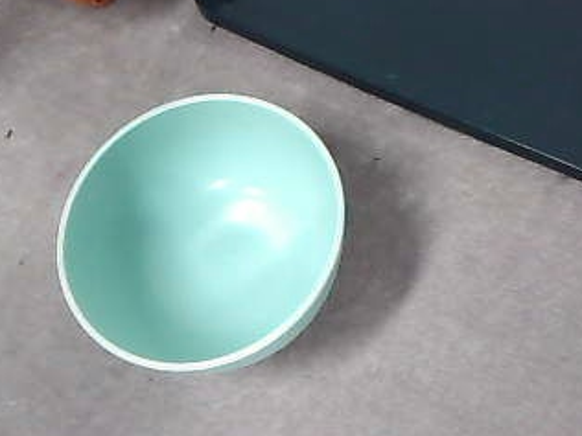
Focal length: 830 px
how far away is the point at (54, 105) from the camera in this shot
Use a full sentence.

From the lens, the point at (54, 105) is about 44.3 cm away.

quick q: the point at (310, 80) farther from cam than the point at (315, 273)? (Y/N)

Y

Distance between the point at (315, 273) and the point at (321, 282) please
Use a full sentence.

Taking depth into account, the point at (315, 273) and the point at (321, 282) are 4.0 cm apart.

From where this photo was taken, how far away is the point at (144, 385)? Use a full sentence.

From where the picture was taken, the point at (144, 385) is about 36.6 cm away.

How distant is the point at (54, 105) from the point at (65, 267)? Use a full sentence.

The segment joining the point at (65, 267) and the point at (54, 105) has a length of 13.7 cm.

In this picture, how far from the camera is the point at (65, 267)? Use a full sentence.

The range from the camera to the point at (65, 267) is 33.7 cm.

